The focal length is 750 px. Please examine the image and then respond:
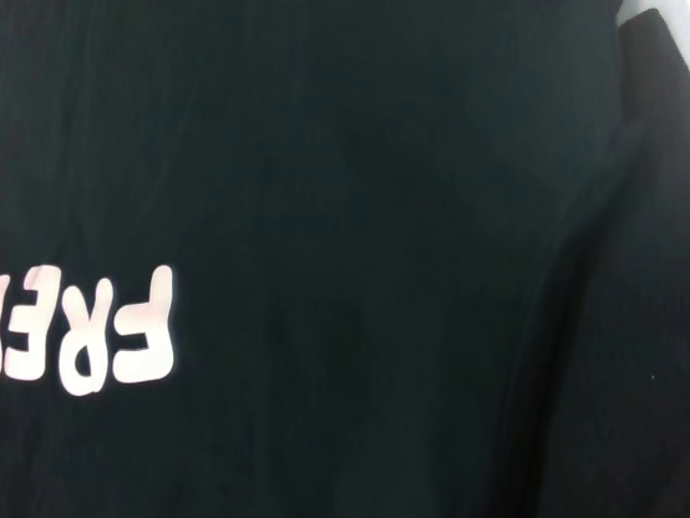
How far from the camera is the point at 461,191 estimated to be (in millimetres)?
244

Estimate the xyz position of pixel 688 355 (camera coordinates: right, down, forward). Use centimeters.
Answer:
(8.7, 2.5, 19.3)

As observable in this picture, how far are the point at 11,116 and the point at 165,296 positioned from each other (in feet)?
0.581

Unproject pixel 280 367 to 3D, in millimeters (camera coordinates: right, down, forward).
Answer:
(-23, 39, 266)

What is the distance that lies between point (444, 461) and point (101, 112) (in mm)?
246

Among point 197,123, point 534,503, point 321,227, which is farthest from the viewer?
point 197,123

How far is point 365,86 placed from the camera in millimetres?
279

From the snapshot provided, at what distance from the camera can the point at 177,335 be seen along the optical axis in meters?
0.299

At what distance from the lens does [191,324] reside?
0.973ft

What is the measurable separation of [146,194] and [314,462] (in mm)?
150

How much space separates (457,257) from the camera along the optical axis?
0.238 m

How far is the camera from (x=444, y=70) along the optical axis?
0.261m

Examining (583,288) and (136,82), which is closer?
(583,288)

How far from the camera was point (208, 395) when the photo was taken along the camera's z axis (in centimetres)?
28.2

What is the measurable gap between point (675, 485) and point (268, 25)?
0.232 m

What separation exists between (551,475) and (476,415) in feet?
0.088

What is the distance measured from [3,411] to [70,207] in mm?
100

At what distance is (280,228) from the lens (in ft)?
0.930

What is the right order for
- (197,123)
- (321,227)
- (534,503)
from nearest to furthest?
1. (534,503)
2. (321,227)
3. (197,123)

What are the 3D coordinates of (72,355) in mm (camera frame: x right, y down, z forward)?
(-119, 42, 332)

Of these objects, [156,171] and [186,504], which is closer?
[186,504]

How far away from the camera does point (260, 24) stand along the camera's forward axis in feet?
1.054

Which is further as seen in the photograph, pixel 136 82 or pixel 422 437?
pixel 136 82
